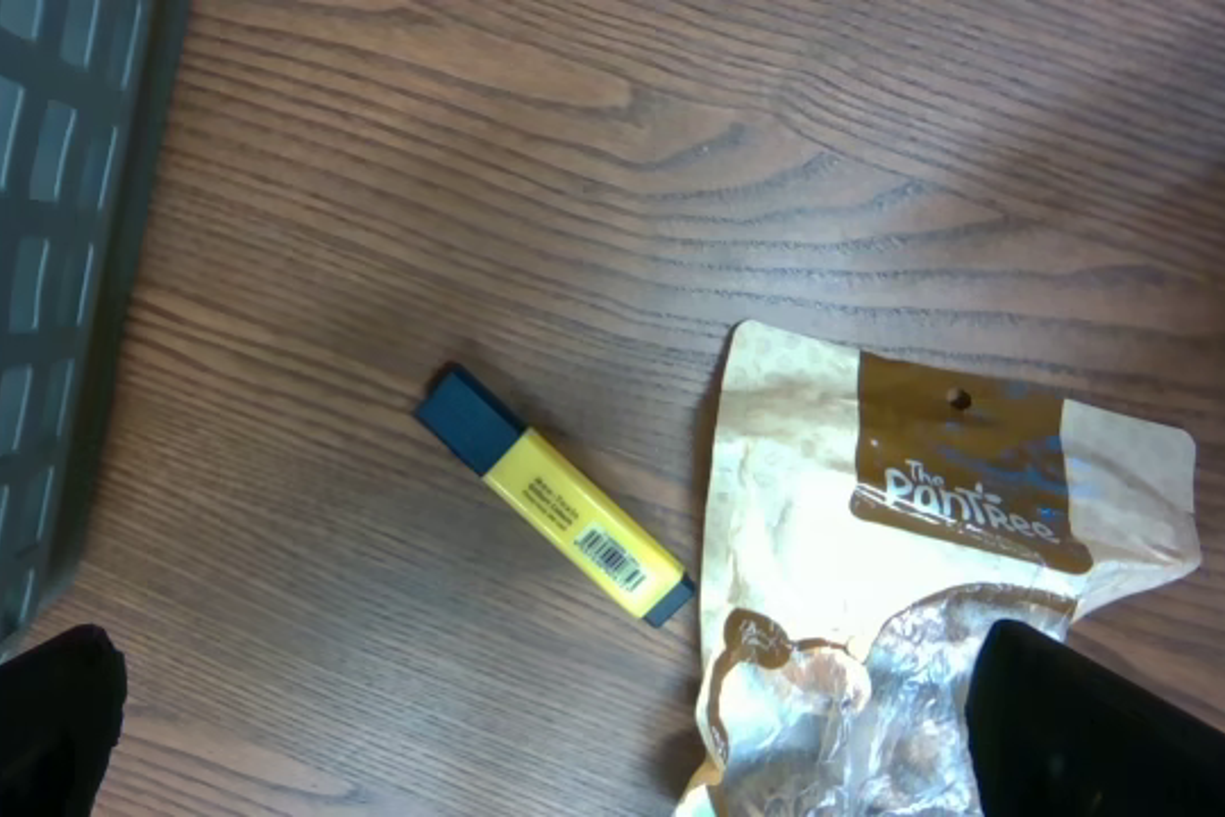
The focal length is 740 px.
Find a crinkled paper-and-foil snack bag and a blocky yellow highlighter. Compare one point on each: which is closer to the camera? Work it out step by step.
Crinkled paper-and-foil snack bag: at (942, 500), depth ≈ 22.5 cm
Blocky yellow highlighter: at (477, 427), depth ≈ 25.1 cm
Compare the depths: 22.5 < 25.1
Answer: crinkled paper-and-foil snack bag
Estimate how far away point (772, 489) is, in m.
0.234
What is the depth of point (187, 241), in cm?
26.8
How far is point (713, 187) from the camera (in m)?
0.250
